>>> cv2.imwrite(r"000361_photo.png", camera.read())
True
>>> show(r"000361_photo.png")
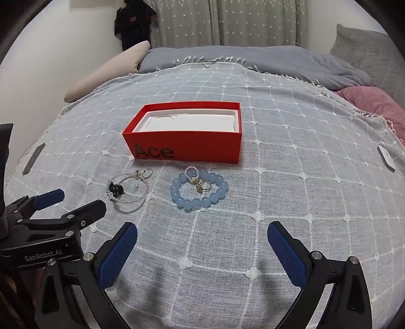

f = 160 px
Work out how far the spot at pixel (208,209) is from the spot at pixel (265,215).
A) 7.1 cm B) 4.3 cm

A

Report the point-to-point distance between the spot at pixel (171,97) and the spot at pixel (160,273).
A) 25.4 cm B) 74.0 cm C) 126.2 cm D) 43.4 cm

D

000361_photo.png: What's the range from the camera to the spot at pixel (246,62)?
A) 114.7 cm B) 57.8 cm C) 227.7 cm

B

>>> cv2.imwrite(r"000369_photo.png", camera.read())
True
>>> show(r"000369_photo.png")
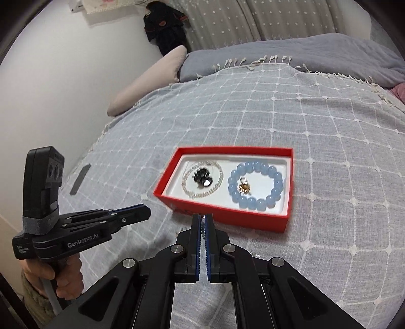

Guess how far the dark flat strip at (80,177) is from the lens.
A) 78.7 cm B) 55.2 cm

B

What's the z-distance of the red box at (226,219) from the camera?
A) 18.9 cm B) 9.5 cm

A

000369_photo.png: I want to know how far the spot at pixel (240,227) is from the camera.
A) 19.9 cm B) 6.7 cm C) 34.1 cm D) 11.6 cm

A

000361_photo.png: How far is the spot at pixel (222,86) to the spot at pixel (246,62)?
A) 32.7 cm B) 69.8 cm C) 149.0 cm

A

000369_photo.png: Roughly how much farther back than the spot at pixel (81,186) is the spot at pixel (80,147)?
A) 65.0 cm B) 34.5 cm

A

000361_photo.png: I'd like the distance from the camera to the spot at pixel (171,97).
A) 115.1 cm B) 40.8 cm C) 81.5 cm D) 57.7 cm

B

